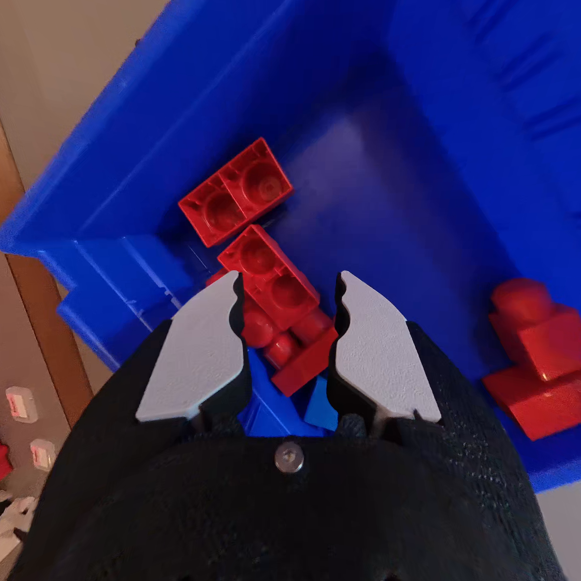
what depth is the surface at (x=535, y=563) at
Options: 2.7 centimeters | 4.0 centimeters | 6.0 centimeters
4.0 centimeters
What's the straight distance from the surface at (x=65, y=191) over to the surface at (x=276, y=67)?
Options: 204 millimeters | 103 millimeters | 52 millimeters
103 millimeters
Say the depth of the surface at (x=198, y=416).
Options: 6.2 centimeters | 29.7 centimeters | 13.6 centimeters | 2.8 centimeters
6.2 centimeters
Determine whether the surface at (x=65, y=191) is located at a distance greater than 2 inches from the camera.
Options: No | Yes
Yes
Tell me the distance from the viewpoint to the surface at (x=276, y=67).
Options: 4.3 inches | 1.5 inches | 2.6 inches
4.3 inches
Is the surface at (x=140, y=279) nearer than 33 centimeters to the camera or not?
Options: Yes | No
Yes
